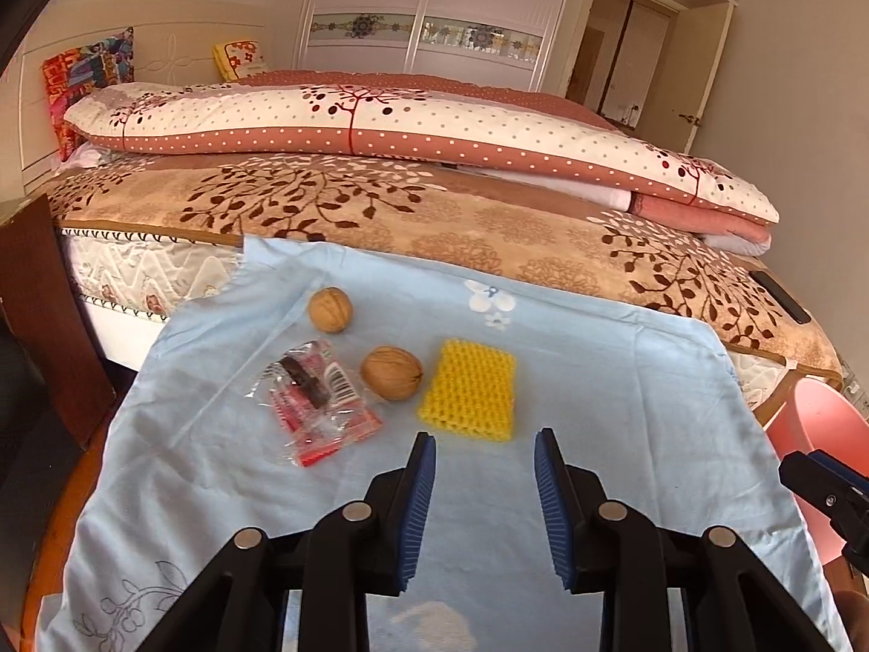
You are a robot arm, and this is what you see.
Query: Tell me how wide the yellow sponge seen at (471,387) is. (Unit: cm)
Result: roughly 5.4 centimetres
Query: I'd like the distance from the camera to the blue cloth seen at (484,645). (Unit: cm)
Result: roughly 13.1 centimetres
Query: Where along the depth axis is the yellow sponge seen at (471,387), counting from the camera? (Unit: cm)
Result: roughly 24.0 centimetres
